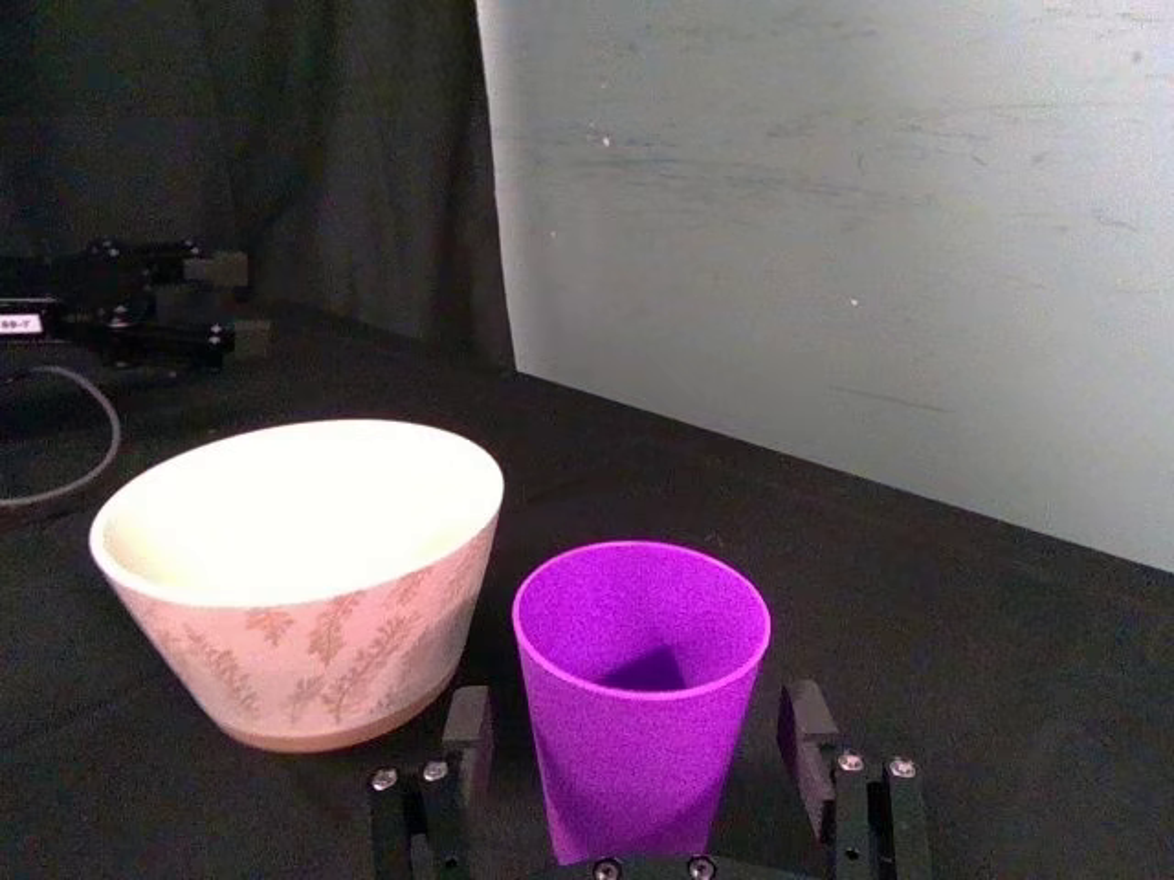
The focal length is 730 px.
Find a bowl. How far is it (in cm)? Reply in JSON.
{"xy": [299, 563], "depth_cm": 30.2}
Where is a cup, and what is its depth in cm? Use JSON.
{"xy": [642, 633], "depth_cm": 21.4}
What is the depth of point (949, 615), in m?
0.321
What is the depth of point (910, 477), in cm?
73.0
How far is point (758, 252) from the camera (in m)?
0.753
